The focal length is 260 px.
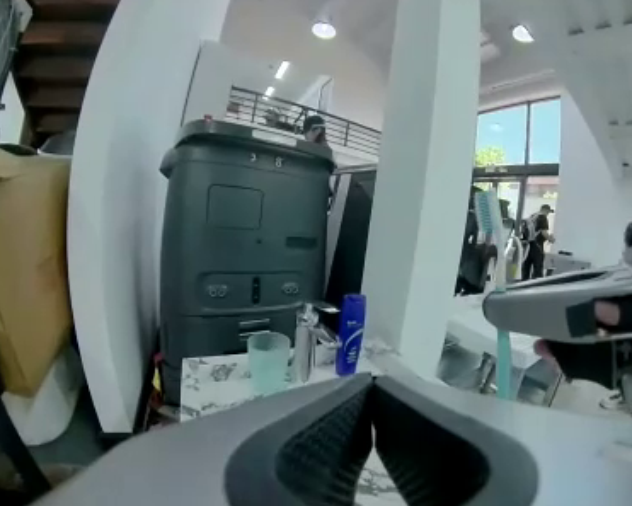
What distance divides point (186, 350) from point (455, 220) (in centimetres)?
91.7

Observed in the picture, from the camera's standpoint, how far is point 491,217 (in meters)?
0.164

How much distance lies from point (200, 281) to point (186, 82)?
1329 mm

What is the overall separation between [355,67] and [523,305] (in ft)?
21.380

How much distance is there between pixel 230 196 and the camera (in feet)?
2.423

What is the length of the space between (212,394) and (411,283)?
528 millimetres

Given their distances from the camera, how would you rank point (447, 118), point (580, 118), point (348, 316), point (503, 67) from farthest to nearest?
point (503, 67) → point (580, 118) → point (447, 118) → point (348, 316)

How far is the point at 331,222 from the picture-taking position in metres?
1.248

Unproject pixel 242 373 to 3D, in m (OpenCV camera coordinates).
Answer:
(-0.149, 0.236, 0.482)

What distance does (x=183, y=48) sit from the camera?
98.6 centimetres

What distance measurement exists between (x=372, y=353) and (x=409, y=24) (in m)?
1.054

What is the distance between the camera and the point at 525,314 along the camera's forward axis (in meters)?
0.125

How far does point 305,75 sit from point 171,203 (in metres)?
5.593

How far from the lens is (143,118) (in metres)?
0.740

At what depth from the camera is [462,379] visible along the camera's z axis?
1246 millimetres

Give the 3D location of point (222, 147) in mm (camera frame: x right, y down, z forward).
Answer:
(-276, -300, 707)

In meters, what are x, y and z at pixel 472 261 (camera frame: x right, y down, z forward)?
(1.220, 0.071, 1.773)

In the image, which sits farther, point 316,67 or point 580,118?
point 316,67

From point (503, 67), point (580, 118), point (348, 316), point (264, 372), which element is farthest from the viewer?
point (503, 67)

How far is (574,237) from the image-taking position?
3031 millimetres

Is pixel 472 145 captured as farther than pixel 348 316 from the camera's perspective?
Yes

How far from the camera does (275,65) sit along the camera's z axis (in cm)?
461.8
